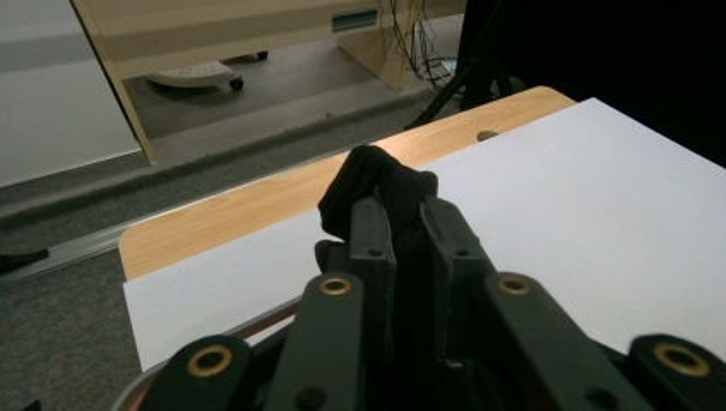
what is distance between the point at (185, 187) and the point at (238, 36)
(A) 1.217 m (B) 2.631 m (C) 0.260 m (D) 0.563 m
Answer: D
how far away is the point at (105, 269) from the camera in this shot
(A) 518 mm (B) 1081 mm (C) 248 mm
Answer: B
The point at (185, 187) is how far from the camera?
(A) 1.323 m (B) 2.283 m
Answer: A
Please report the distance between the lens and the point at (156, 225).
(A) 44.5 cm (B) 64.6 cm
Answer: A
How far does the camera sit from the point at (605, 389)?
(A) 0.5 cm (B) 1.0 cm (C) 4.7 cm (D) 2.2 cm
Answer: C
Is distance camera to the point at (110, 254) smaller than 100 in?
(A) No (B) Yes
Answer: B
